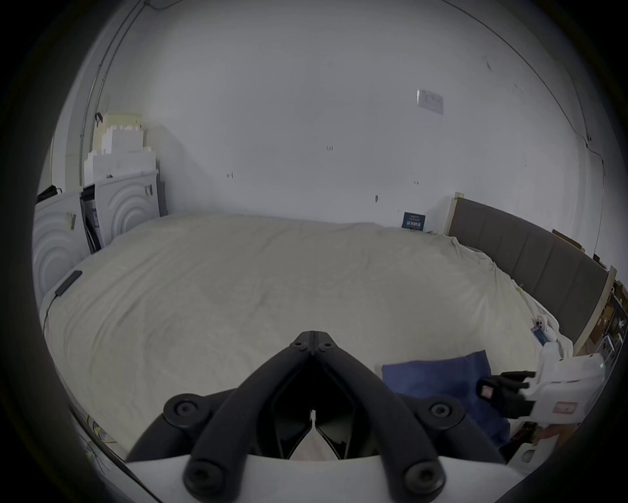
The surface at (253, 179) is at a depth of 43.7 inches.
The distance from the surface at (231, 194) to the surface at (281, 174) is 14.8 inches.
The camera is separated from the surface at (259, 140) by 39.7 inches.
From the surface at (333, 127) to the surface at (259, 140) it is 18.5 inches.
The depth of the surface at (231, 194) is 45.2 inches.
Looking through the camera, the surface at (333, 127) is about 38.1 inches away.
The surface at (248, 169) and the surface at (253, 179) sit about 2.8 inches from each other.
